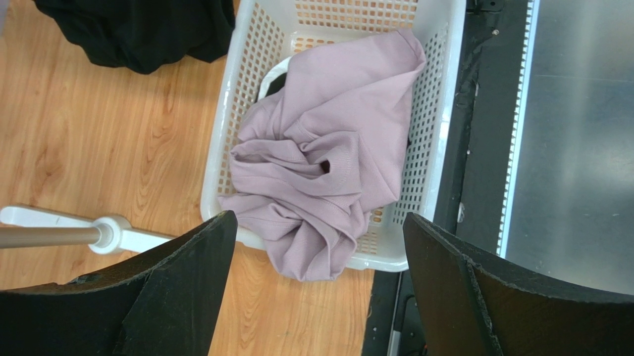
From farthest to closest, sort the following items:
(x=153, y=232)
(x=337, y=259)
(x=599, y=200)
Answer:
(x=153, y=232)
(x=599, y=200)
(x=337, y=259)

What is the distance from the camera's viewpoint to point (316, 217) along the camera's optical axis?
34.8 centimetres

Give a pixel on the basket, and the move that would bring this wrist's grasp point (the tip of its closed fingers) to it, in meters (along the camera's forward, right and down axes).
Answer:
[220,148], offset (0.235, -0.120, -0.058)

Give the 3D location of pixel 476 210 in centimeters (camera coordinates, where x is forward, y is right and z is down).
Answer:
(43.6, 21.1, 4.1)

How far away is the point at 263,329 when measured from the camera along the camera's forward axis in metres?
0.47

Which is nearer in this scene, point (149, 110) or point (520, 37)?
point (520, 37)

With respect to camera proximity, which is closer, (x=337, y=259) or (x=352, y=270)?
(x=337, y=259)

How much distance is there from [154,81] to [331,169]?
14.68 inches

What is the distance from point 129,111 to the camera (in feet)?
1.71

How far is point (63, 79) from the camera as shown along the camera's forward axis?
0.54m

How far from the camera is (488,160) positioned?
0.44 meters

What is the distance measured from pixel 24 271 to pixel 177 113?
1.193 feet

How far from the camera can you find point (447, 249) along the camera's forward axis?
0.323 ft

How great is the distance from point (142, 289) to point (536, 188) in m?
0.49

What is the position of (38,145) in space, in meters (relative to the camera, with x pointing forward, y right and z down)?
(0.538, -0.480, -0.060)

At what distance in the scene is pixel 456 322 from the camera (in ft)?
0.30

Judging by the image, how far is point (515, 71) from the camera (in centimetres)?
44.5

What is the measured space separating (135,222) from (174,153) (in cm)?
12.6
